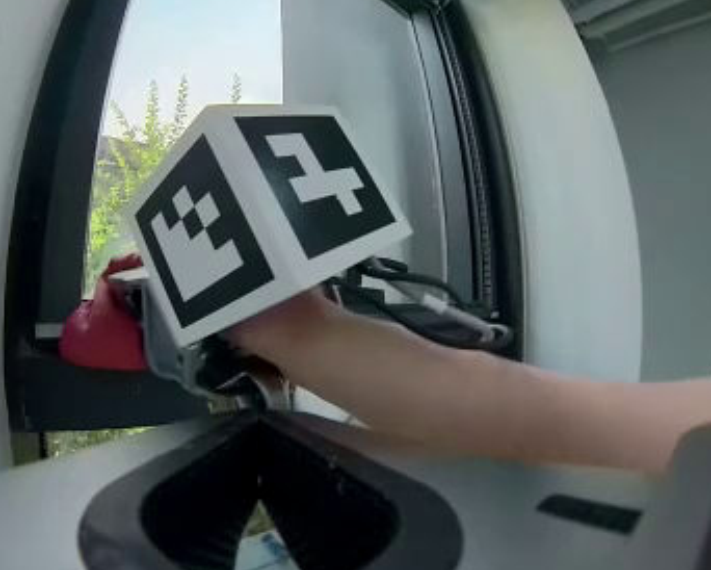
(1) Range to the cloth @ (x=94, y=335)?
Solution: approx. 0.140 m
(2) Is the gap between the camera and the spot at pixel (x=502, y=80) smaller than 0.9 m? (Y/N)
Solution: Y
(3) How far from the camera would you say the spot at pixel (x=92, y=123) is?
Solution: approx. 0.158 m
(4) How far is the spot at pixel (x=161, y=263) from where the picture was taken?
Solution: approx. 0.098 m
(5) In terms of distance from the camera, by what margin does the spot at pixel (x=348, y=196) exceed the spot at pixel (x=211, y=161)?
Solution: approx. 0.024 m
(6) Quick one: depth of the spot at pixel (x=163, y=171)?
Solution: approx. 0.088 m
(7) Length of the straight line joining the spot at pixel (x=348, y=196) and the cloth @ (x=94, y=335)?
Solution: approx. 0.163 m
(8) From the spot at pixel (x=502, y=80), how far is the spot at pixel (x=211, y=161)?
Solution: approx. 0.807 m
